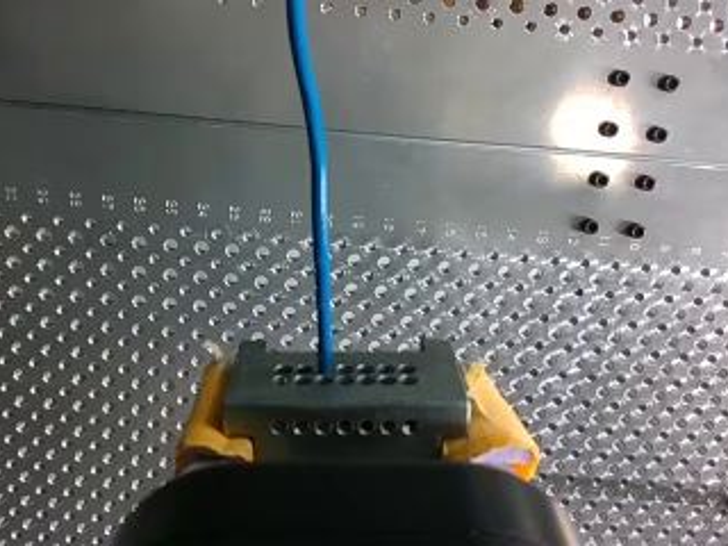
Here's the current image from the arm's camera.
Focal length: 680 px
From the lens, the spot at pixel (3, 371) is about 457 mm away.
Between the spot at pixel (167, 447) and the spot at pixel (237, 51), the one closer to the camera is the spot at pixel (237, 51).
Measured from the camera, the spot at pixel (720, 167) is 443 mm away.
